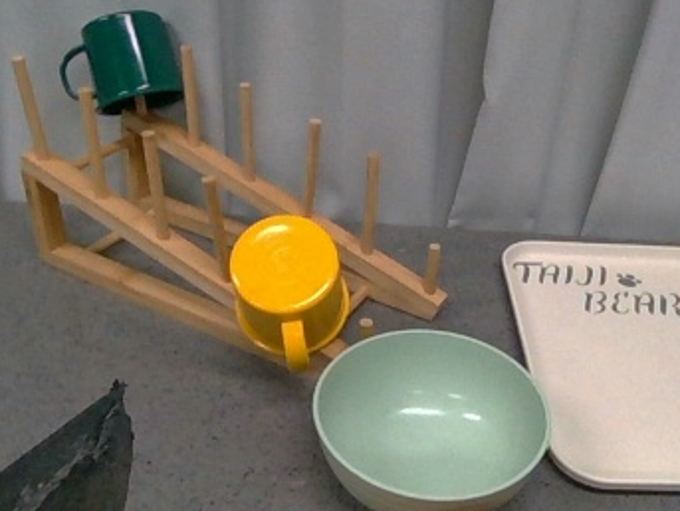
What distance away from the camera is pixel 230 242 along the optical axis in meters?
0.663

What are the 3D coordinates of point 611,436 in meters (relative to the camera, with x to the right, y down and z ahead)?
(0.178, 0.119, 0.505)

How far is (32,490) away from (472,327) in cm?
54.8

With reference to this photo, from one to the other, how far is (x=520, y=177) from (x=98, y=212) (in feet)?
1.187

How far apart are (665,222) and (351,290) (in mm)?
310

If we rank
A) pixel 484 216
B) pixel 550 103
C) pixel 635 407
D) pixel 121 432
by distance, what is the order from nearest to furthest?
pixel 121 432
pixel 635 407
pixel 550 103
pixel 484 216

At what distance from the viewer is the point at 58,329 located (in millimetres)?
596

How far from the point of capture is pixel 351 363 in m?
0.483

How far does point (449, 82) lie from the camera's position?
26.61 inches

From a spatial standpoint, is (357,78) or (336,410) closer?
(336,410)

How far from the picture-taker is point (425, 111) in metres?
0.674

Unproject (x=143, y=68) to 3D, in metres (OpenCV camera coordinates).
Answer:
(-0.157, -0.151, 0.651)

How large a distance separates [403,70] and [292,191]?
151mm

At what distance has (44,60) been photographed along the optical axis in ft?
2.272

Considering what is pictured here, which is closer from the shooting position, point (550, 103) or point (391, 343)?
point (391, 343)

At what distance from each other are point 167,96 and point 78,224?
0.137 metres

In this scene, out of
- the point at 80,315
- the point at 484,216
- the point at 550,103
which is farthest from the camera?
the point at 484,216

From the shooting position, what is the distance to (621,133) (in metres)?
0.668

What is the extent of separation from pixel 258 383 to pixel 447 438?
0.138 m

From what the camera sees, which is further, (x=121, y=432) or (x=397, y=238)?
(x=397, y=238)

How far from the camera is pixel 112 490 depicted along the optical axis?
93mm

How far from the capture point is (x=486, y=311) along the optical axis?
630 mm

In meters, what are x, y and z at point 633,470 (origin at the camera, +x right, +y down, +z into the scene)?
(0.184, 0.135, 0.481)
